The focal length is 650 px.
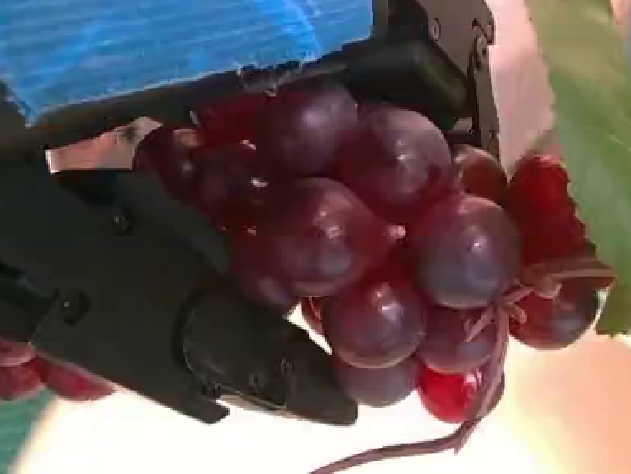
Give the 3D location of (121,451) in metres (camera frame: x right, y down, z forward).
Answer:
(-0.069, 0.077, 0.248)

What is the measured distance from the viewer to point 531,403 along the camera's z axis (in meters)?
0.295

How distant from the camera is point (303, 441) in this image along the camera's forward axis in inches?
11.79

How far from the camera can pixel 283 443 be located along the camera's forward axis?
0.975 ft

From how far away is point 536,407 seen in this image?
29.2 cm

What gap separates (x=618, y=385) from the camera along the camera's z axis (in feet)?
0.860

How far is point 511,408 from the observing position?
0.300 metres

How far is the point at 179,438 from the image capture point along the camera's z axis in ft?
0.891

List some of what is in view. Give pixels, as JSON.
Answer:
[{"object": "green leaf", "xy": [605, 152]}]

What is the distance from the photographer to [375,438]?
299 mm
